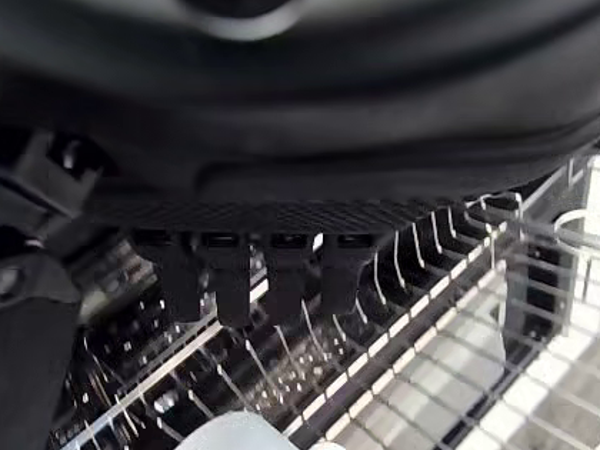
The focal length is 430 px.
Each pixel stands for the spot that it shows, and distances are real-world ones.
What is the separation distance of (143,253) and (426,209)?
0.078m

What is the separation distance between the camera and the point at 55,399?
7.0 cm

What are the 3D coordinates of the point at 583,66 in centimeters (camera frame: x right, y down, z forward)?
(3.5, -1.9, 5.9)

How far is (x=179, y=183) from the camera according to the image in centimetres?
7.0

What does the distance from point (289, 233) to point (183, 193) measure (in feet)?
0.093

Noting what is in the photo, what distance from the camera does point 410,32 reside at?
5.2 cm

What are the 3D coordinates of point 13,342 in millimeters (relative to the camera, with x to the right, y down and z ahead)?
(-42, 17, 59)

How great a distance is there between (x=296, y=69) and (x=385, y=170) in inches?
0.84

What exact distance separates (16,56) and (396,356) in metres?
0.311

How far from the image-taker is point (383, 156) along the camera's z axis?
6.5cm

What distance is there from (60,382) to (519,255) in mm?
368

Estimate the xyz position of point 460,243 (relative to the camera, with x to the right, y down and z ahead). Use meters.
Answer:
(0.124, 0.016, 0.343)

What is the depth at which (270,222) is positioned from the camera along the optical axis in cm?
8.6

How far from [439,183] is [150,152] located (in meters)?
0.043

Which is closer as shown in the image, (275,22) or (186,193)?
(275,22)

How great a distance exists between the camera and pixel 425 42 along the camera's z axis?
5.2cm

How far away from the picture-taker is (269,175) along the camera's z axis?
6.9 centimetres

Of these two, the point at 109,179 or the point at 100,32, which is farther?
the point at 109,179

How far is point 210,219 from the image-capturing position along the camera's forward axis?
0.080m

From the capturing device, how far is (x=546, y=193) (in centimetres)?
35.7
